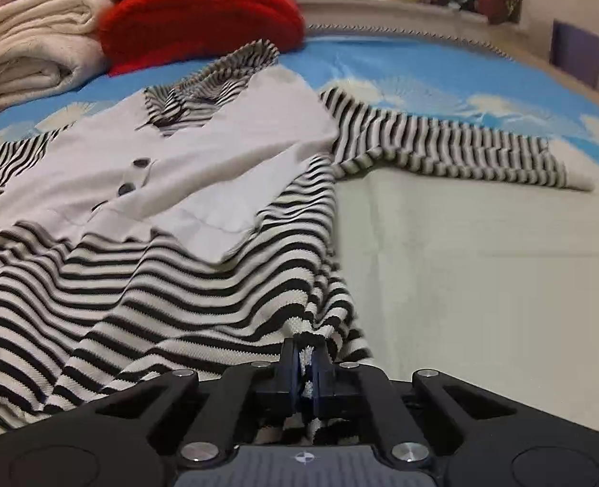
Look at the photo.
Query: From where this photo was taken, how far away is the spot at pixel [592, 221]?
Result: 30.8cm
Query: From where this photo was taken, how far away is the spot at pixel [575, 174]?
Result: 36.4cm
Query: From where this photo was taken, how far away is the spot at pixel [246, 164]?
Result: 37.1cm
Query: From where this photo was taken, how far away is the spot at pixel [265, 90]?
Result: 52.2cm
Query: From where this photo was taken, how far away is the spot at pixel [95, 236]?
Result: 28.3cm
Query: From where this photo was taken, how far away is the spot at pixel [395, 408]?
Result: 7.0cm
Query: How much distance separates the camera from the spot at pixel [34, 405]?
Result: 15.9cm
